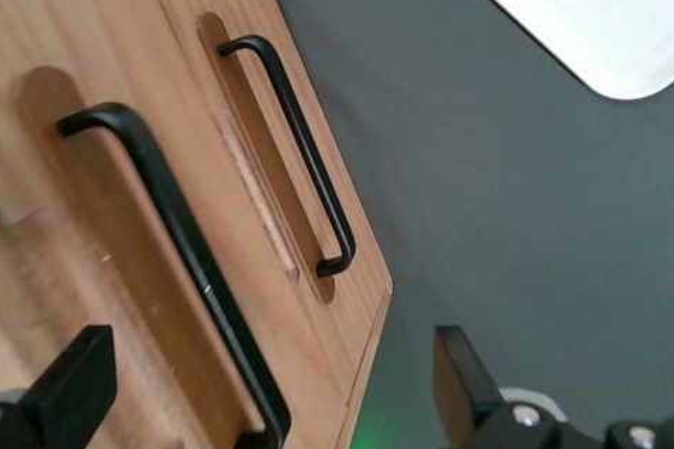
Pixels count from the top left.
**Question:** In the end effector's frame, what displacement reaches the handle at (259, 445), in millimetres?
**Answer:** left 10, then down 89, then forward 75

